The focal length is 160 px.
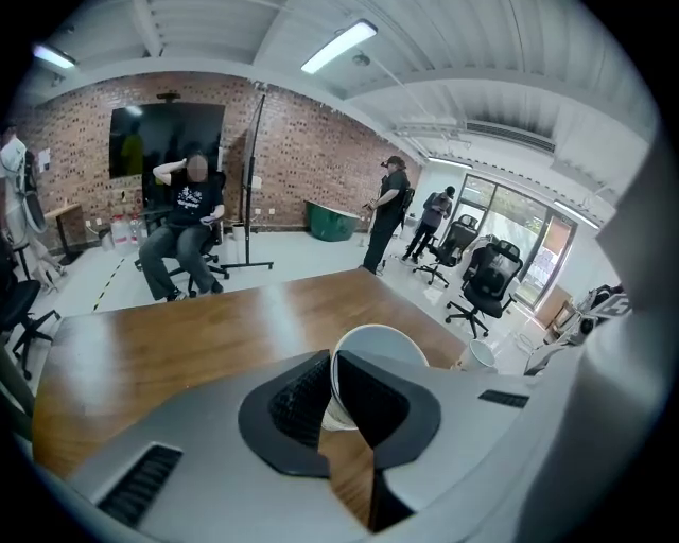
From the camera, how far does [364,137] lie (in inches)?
115.85

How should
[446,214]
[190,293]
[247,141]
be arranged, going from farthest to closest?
[446,214] → [247,141] → [190,293]

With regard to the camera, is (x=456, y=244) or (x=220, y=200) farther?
(x=456, y=244)

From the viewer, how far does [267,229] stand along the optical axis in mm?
2776

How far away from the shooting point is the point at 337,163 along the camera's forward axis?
2.945m

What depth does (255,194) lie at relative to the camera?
7.755ft

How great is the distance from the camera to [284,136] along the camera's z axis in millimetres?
2133

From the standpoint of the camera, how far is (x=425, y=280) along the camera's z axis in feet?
8.363

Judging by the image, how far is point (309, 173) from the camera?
272.4 centimetres

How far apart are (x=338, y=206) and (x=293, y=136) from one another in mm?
1713

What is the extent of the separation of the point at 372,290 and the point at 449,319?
5.713 feet

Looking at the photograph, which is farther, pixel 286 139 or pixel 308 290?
pixel 286 139

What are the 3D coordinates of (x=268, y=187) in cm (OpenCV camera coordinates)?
(-110.5, -135.3, 243.9)

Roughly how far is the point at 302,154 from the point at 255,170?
0.885m

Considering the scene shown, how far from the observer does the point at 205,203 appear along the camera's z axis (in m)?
1.090

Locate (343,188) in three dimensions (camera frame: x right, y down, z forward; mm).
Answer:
(192, -1738, 3313)

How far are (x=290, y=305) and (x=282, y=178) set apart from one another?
278.9 centimetres
